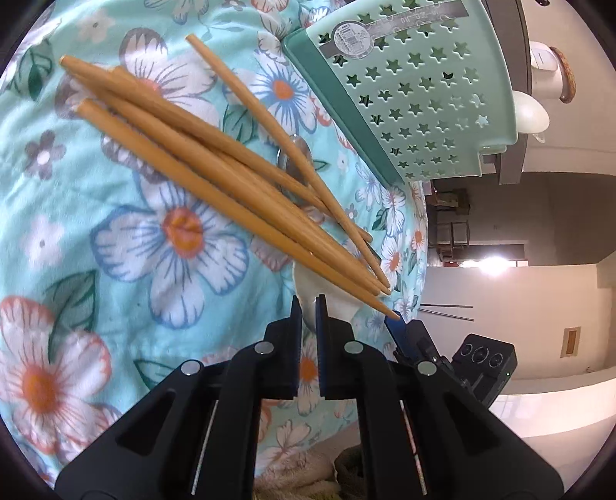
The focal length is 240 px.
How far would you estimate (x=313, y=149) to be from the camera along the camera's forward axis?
0.463 feet

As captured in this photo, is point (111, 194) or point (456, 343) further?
point (456, 343)

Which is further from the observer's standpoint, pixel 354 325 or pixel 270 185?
pixel 354 325

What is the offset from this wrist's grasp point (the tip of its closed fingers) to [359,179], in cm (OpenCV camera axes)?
(4.2, -8.8, 5.6)

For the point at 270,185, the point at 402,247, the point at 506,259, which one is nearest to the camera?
the point at 270,185

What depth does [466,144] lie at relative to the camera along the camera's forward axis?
14.3cm

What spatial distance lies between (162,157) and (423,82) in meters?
0.157

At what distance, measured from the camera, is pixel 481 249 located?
11.558 feet

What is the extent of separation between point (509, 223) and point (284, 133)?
15.704ft

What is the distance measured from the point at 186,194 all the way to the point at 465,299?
257.7 centimetres

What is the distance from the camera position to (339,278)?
0.141 m

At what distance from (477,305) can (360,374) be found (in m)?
2.514

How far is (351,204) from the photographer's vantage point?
180mm

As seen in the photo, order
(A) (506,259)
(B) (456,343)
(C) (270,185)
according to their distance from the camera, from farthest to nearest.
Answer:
(A) (506,259)
(B) (456,343)
(C) (270,185)

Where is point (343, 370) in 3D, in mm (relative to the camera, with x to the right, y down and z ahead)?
(12, 44, 73)

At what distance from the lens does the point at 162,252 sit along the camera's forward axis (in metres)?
0.076

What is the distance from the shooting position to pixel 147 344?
0.225ft

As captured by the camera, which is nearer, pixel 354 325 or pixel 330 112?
pixel 330 112

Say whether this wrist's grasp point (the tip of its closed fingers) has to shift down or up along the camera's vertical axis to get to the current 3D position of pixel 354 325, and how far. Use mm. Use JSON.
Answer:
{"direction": "down", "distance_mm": 35}

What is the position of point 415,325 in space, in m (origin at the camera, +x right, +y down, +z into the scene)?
(0.086, 0.065, 0.170)

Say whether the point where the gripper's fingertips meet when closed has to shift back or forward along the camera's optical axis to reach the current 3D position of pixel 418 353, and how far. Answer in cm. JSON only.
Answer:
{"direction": "forward", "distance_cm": 3.2}

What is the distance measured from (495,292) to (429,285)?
774 millimetres

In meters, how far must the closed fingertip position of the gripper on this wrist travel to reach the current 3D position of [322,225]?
0.052

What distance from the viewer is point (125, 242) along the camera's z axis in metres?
0.064

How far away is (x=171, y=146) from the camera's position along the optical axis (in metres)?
0.070

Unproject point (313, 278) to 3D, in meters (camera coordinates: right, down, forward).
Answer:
(0.003, 0.020, 0.138)
